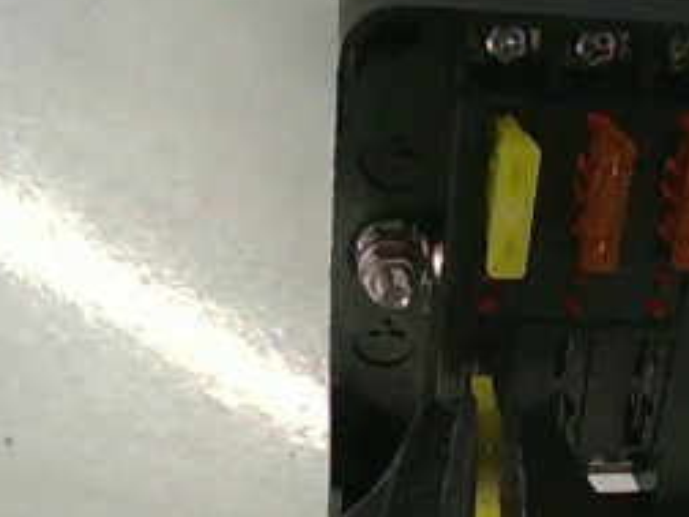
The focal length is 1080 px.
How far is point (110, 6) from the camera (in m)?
0.151
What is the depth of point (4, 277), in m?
0.168
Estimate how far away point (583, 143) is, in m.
0.143
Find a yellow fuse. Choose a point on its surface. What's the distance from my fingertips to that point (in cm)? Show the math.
Where the fingertips would meet: pixel (467, 422), depth: about 14.9 cm
Yellow fuse: pixel (515, 160), depth: about 13.4 cm
Ahead = object depth - fingertip depth = 13.4 - 14.9 = -1.5 cm
Right of the fingertips: about 0.7 cm
Down from the fingertips: about -3.4 cm
Straight-line distance = sqrt(ahead^2 + right^2 + down^2) = sqrt((-1.5)^2 + 0.7^2 + (-3.4)^2) = 3.8 cm
